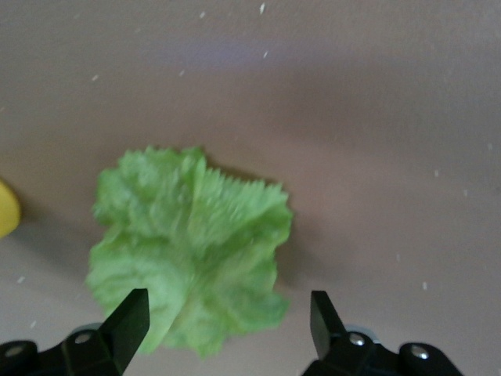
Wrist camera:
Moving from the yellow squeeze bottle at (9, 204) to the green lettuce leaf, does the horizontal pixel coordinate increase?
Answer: yes
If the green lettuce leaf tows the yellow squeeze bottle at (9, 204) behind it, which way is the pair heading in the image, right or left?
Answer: right
